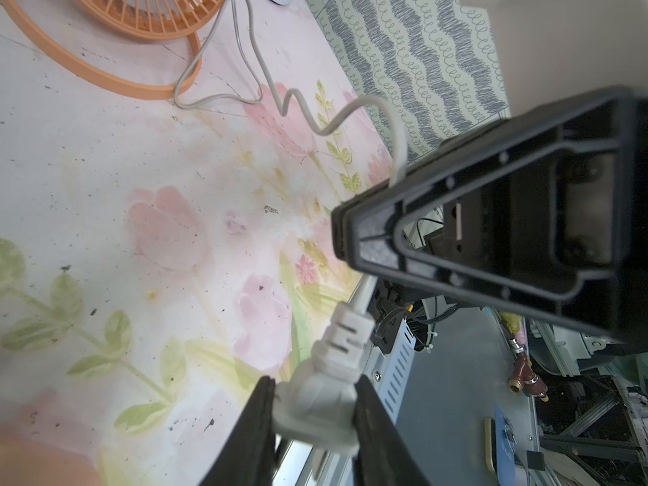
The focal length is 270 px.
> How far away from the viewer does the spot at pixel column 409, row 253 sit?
72 mm
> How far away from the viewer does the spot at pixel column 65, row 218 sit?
161 mm
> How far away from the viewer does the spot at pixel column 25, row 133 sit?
157 mm
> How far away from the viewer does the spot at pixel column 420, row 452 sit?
333 mm
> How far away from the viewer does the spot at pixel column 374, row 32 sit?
533 mm
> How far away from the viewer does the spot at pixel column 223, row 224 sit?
238 mm
